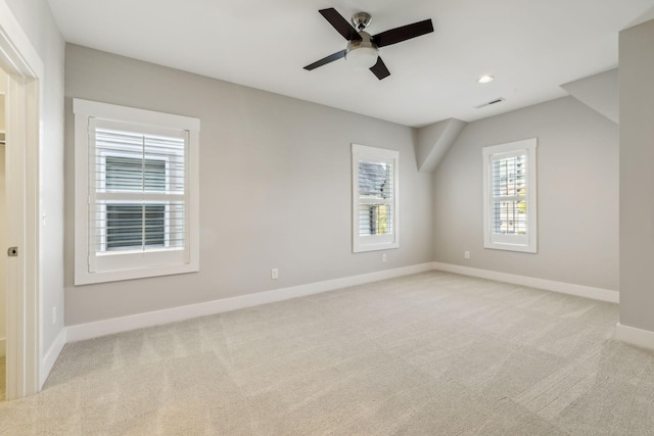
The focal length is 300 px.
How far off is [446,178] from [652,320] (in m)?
3.60

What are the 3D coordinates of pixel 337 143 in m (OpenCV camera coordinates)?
(0.16, -1.12, 4.54)

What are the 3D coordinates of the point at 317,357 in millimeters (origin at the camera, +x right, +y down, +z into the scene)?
(-78, 1123, 2422)

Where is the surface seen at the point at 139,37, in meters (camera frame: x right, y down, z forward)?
(-1.65, -1.59, 2.66)

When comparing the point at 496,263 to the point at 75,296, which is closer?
the point at 75,296

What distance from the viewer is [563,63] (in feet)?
10.4

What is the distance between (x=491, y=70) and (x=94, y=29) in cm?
384

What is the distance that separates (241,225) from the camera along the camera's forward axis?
3.64 meters

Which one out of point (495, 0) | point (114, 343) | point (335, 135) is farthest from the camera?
point (335, 135)

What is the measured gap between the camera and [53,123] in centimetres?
234

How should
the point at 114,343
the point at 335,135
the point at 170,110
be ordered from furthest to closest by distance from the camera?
1. the point at 335,135
2. the point at 170,110
3. the point at 114,343

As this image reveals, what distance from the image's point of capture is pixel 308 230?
4.22 m

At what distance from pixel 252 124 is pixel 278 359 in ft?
8.83

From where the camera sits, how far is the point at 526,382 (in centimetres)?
205

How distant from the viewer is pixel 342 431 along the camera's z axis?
1.60 metres

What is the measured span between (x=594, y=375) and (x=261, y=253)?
3.25 metres

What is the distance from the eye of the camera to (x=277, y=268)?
3.92 metres

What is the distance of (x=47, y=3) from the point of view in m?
2.22

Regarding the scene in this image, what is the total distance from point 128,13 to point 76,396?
9.07 feet

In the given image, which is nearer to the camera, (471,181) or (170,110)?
(170,110)

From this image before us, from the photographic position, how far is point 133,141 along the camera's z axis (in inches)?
119

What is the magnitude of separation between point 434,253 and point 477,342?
3.36 metres

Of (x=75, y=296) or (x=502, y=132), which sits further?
(x=502, y=132)
